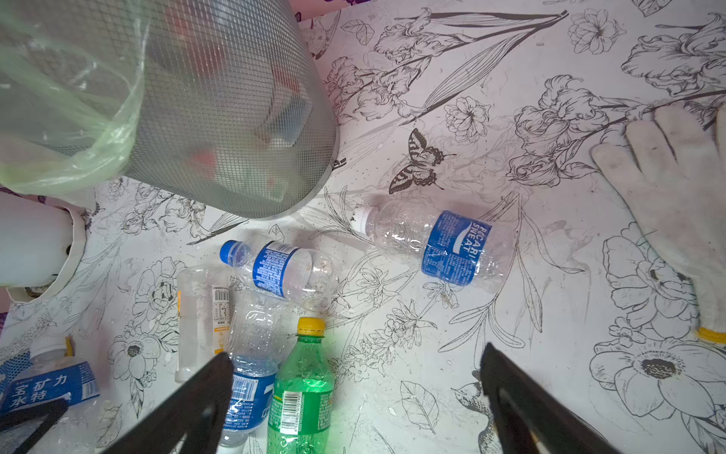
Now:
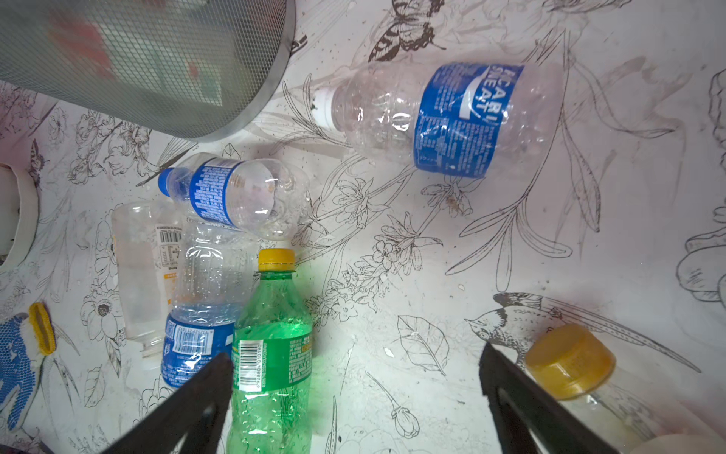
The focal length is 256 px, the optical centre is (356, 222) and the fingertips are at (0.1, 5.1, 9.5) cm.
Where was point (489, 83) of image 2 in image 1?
[471, 236]
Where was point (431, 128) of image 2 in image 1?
[435, 254]
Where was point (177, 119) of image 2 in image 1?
[244, 207]
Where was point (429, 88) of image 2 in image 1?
[434, 230]
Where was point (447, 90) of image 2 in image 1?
[446, 234]
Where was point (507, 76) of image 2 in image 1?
[482, 232]
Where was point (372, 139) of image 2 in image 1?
[393, 249]
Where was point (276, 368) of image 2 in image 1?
[310, 416]
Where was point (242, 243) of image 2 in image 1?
[282, 309]
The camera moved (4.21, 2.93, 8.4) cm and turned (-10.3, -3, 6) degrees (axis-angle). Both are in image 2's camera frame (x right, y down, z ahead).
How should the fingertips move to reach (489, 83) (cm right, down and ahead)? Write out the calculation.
Match in image 1: (471, 236)
Lens distortion: small, but non-square pixels can throw off triangulation
Estimated depth ≈ 13.9 cm
Right of the camera ≈ 7.3 cm
Down from the camera ≈ -7.1 cm
Offset = (right, down, depth) - fingertips = (7.3, -7.1, 13.9) - (0.1, 5.1, 9.5) = (7.2, -12.2, 4.4) cm
Between the fingers? no
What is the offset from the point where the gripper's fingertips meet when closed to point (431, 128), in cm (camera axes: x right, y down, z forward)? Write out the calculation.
Match in image 1: (435, 254)
Lens distortion: small, but non-square pixels can throw off triangulation
Estimated depth ≈ 15.3 cm
Right of the camera ≈ 4.5 cm
Down from the camera ≈ -5.2 cm
Offset = (right, down, depth) - fingertips = (4.5, -5.2, 15.3) - (0.1, 5.1, 9.5) = (4.4, -10.3, 5.8) cm
Between the fingers? no
